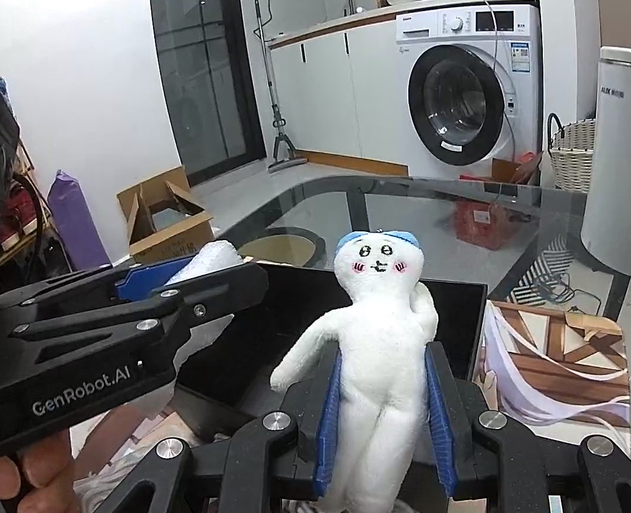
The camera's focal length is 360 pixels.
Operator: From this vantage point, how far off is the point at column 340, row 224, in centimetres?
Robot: 60.4
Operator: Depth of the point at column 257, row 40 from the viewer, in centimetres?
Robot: 209.1
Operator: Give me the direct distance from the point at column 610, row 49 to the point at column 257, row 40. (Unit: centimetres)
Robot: 237.4
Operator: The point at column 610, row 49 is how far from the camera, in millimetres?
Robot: 200
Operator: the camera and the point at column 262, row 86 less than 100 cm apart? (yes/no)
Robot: No
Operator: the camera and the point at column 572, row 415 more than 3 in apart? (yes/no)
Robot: Yes
